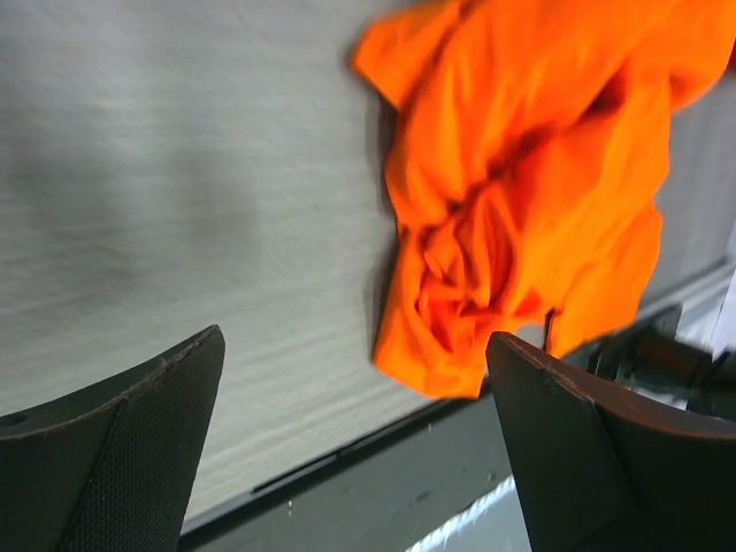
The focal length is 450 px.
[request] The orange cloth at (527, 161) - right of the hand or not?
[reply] yes
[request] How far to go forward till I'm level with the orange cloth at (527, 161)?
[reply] about 10.2 cm
